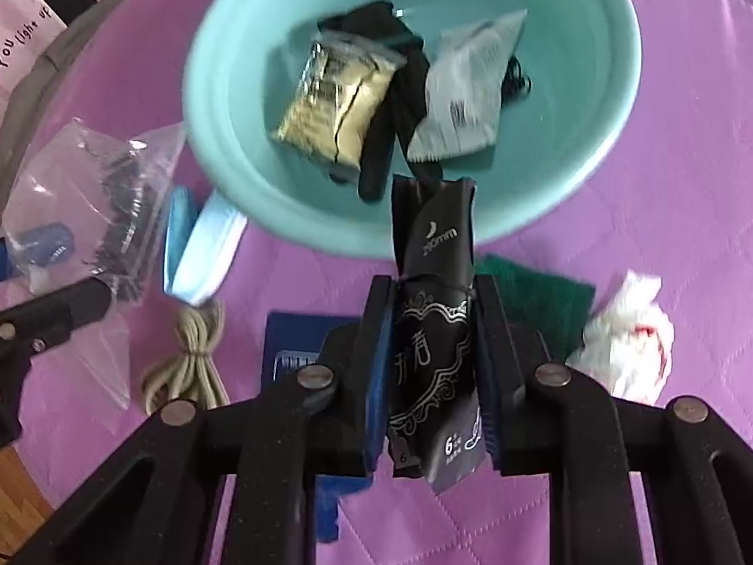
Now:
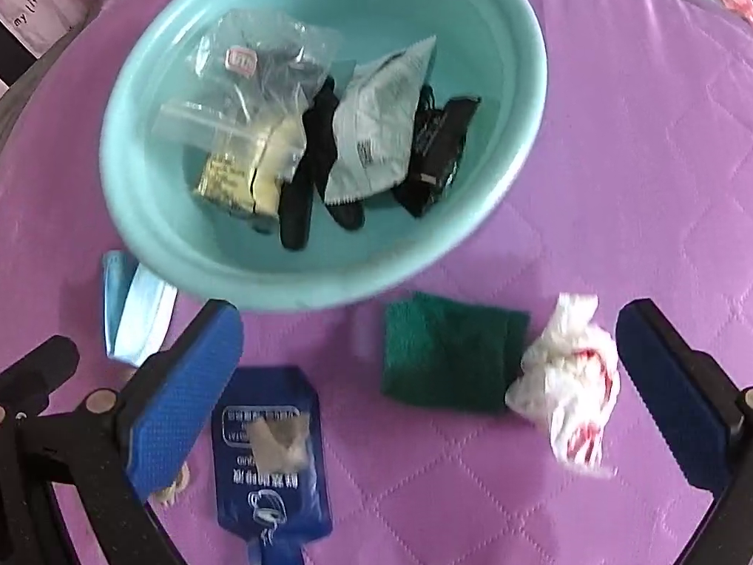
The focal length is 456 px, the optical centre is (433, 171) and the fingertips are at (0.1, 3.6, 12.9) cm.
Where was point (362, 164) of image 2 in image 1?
[454, 124]
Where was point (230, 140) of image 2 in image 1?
[316, 89]
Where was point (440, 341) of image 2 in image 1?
[509, 304]
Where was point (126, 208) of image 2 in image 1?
[210, 141]
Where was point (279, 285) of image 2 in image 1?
[359, 232]
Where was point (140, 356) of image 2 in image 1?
[197, 294]
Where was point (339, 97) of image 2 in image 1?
[430, 58]
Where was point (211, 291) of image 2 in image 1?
[293, 229]
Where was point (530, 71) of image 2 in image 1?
[626, 54]
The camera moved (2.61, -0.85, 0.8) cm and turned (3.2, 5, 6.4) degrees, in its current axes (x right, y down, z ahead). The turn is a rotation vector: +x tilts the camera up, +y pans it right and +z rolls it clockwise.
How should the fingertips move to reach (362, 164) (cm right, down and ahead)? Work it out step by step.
Match in image 1: (454, 124)
Lens distortion: small
Corrected for the turn = (454, 124) rotated by (-3.2, -5, -6.4) degrees = (410, 150)
Shift in x = 410 - 362 = 48 px
Pixels from centre = 410 - 433 = -23 px
Depth = (focal length * move right - pixels from centre * move ahead) / shift = (456 * 2.61 - (-23) * 0.8) / 48 = (1190.16 - (-18.4)) / 48 = 1208.56 / 48 = 25.2 cm
Right of the camera = (x - centre x) * depth / focal length = (362 - 433) * 25.2 / 456 = -3.9 cm
Down from the camera = (y - centre y) * depth / focal length = (164 - 171) * 25.2 / 456 = -0.4 cm
Offset = (right, down, depth) - fingertips = (-3.9, -0.4, 25.2) - (0.1, 3.6, 12.9) = (-4.0, -4.0, 12.3) cm
Would closing now pinch that exact spot? no
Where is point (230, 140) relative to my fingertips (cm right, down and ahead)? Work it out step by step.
Match in image 1: (316, 89)
Lens distortion: too large to triangulate
Depth by eye ≈ 23.9 cm
Right of the camera ≈ -11.5 cm
Down from the camera ≈ -1.8 cm
Offset = (right, down, depth) - fingertips = (-11.5, -1.8, 23.9) - (0.1, 3.6, 12.9) = (-11.6, -5.4, 11.0) cm
Would closing now pinch that exact spot? no
